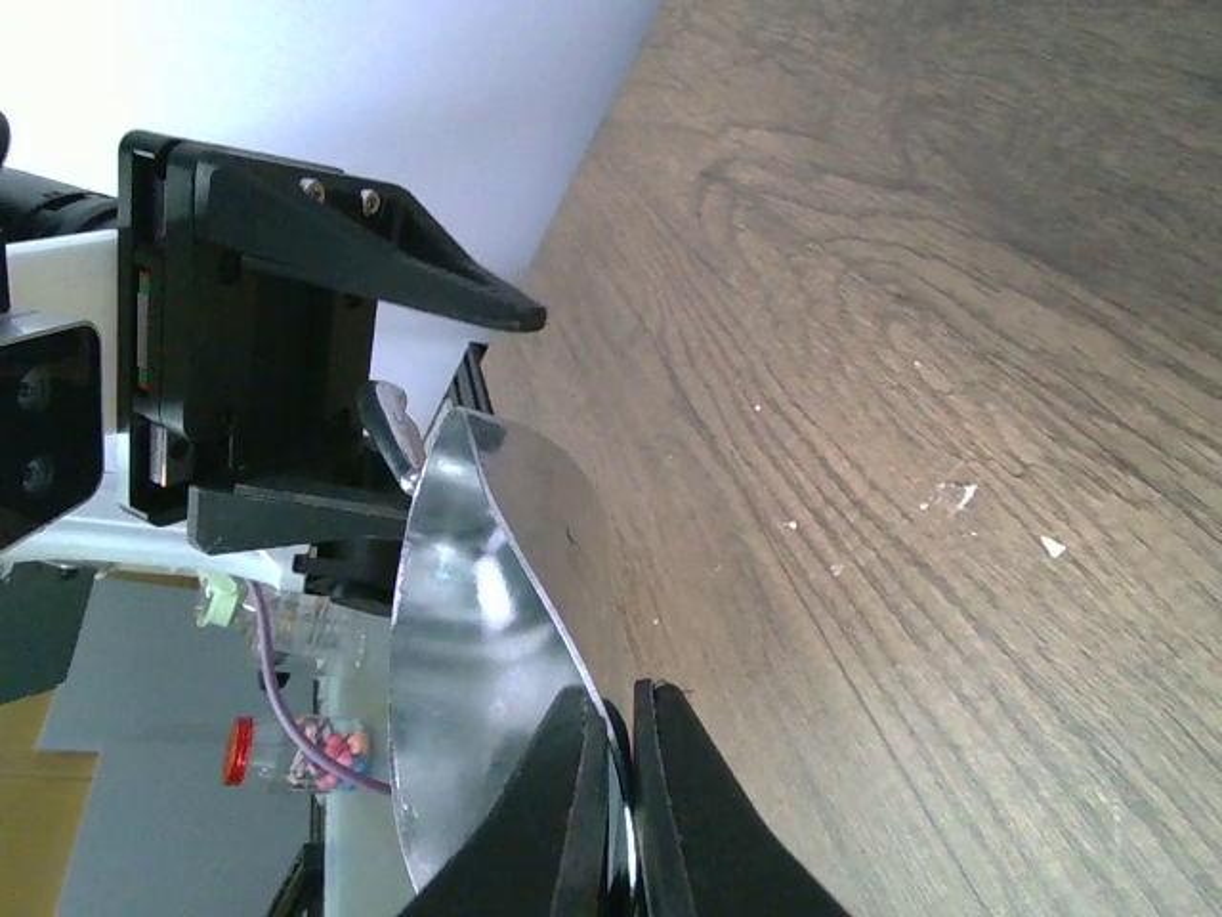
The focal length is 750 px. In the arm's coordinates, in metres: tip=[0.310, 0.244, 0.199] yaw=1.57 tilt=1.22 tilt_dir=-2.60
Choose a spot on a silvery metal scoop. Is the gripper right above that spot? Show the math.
Silvery metal scoop: pixel (503, 621)
Spot straight below the gripper: (1219, 797)
Error right in the picture: about -0.065 m
Error up in the picture: about 0.031 m
Picture right, in the arm's axes = (cos(yaw), sin(yaw)) = (cos(1.57), sin(1.57)) = (0.001, 1.000)
Picture up, in the arm's axes = (-sin(yaw), cos(yaw)) = (-1.000, 0.001)
Move = error right * picture right + error up * picture up = -0.065 * (0.001, 1.000) + 0.031 * (-1.000, 0.001) = (-0.031, -0.065) m
New position = tip + move = (0.310, 0.244) + (-0.031, -0.065) = (0.279, 0.179) m
Distance to move = sqrt((-0.031)^2 + (-0.065)^2) = 0.072 m
Lined up (within 0.02 m)? 0.072 >= 0.02, so no
